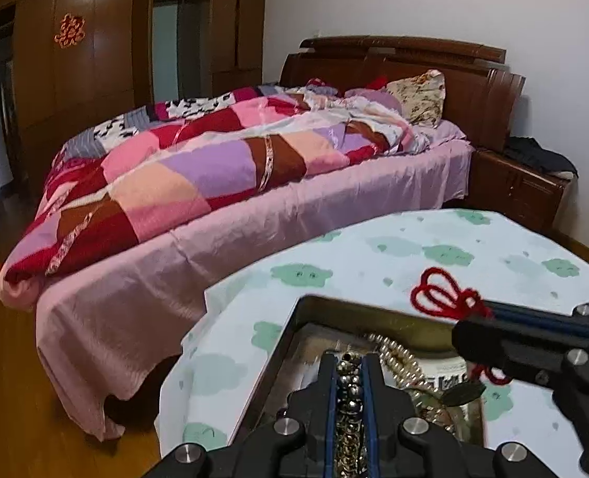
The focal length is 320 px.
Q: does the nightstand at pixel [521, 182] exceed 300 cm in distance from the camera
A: nope
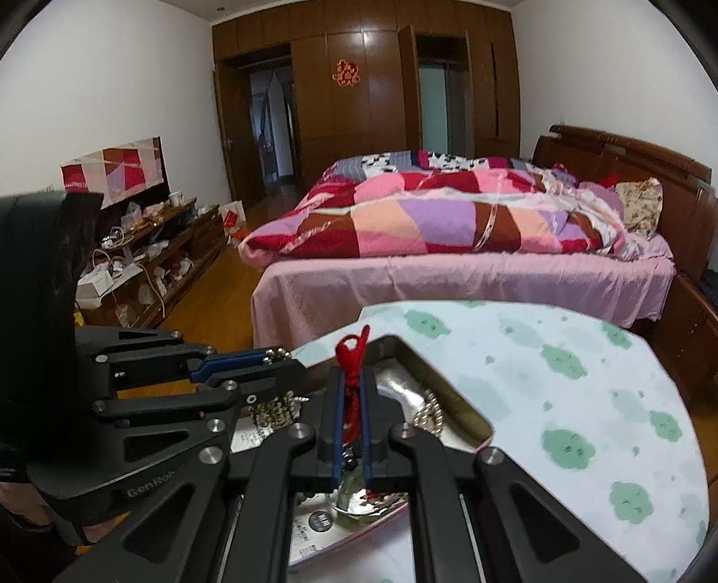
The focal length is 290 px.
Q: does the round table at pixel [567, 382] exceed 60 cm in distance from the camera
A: nope
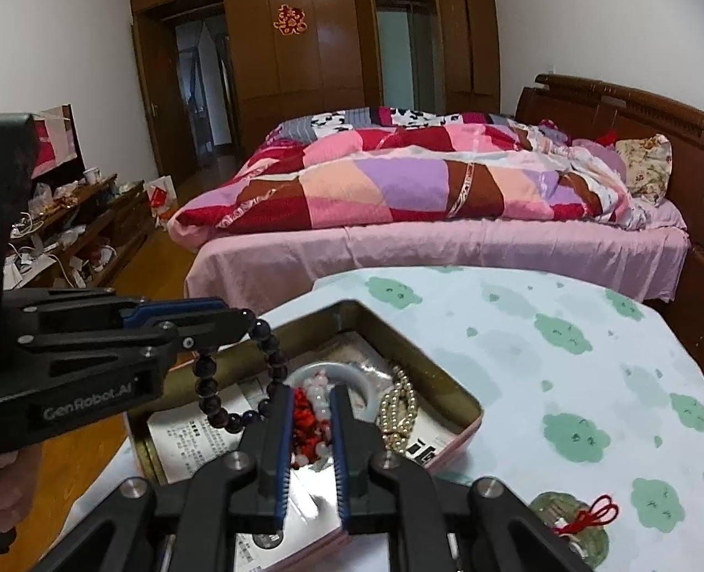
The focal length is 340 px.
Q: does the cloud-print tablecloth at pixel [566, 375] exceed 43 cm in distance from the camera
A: nope
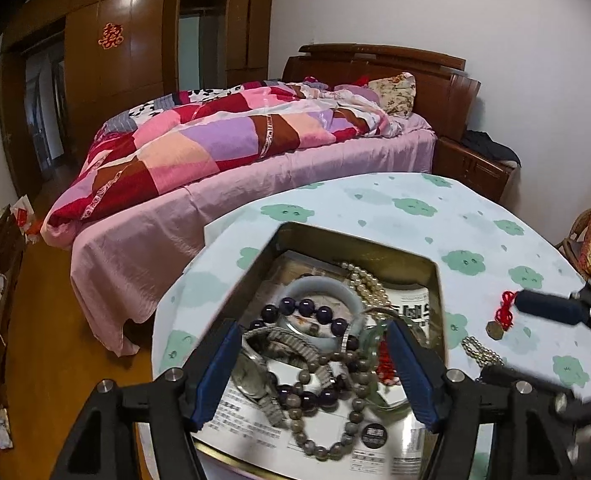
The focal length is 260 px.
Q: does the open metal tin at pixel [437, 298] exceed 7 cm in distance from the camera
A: yep
